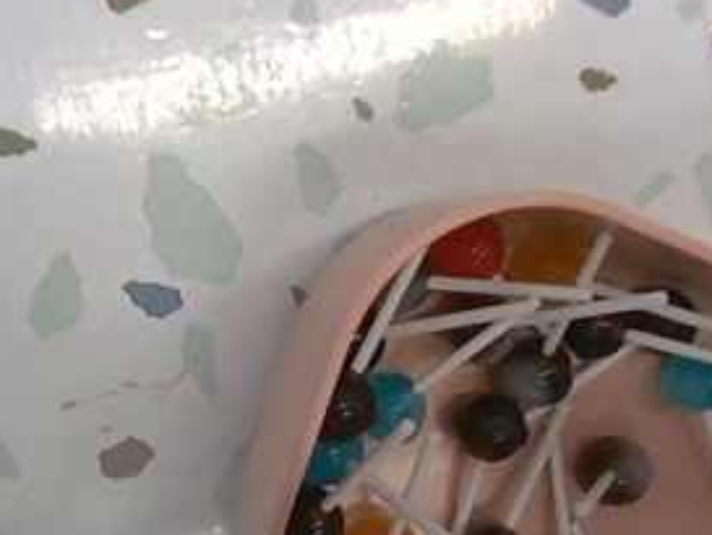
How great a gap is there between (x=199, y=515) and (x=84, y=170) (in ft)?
0.23

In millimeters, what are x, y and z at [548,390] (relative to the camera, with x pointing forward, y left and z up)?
(198, -38, -24)

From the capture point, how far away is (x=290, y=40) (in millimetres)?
199

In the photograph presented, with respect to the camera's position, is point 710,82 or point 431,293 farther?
point 710,82

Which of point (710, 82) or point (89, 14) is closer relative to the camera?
point (89, 14)

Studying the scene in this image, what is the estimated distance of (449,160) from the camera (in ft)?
0.69

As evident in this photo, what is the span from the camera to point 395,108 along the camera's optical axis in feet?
0.67

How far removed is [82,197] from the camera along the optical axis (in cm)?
19.0

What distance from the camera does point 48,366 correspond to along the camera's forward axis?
190mm

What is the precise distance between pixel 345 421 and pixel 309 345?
0.051 ft

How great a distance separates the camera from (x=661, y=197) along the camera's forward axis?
222 millimetres

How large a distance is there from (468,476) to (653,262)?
2.23 inches

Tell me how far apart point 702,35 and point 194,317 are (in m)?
0.12

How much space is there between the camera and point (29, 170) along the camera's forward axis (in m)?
0.19

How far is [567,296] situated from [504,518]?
0.173 feet

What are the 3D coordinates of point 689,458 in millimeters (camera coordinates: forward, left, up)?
(222, -74, -42)

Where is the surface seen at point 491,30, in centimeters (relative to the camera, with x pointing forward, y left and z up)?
(20.9, -2.7, 4.6)

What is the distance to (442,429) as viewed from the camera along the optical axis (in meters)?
0.21

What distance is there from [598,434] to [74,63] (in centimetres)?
12.8

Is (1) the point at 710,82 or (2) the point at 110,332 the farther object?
(1) the point at 710,82

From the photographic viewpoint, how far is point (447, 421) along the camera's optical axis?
0.674 ft
